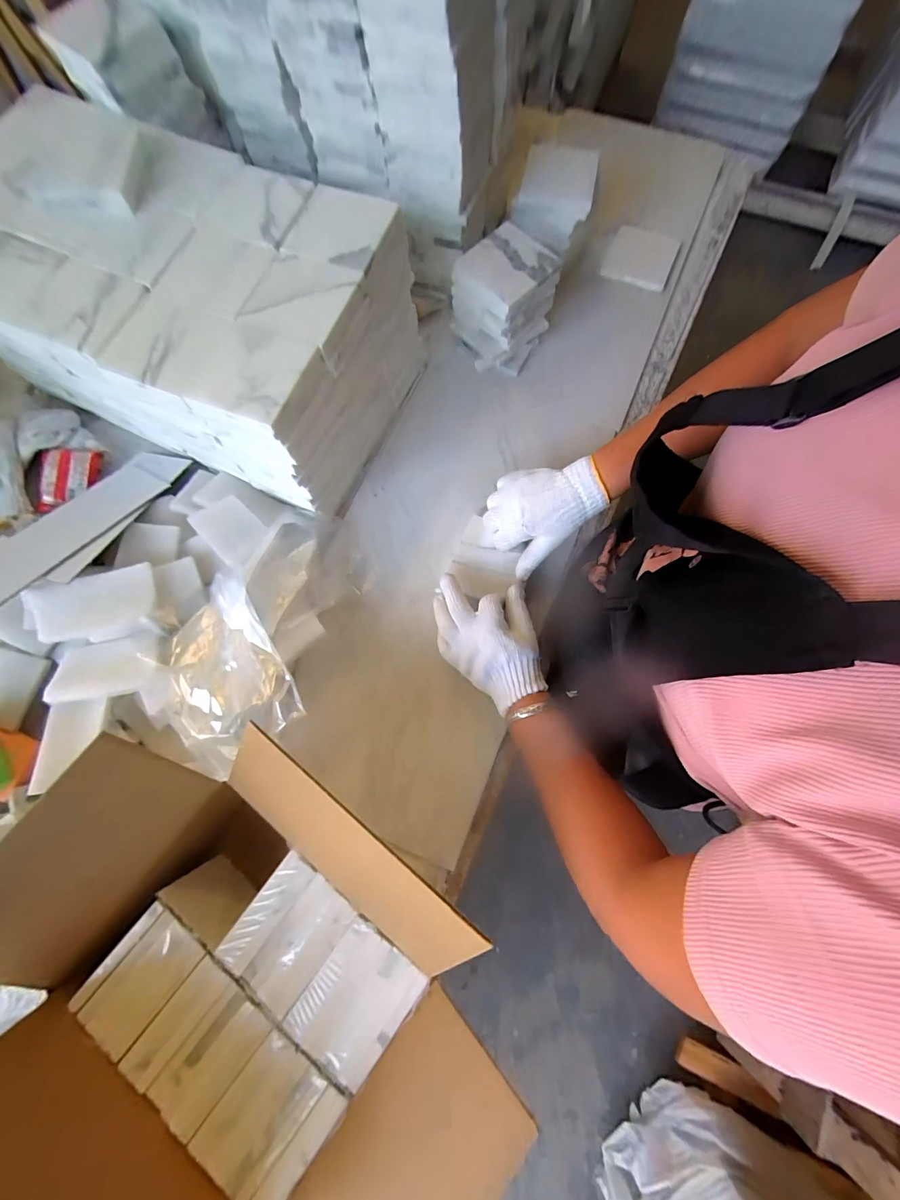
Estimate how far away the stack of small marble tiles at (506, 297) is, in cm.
57.4
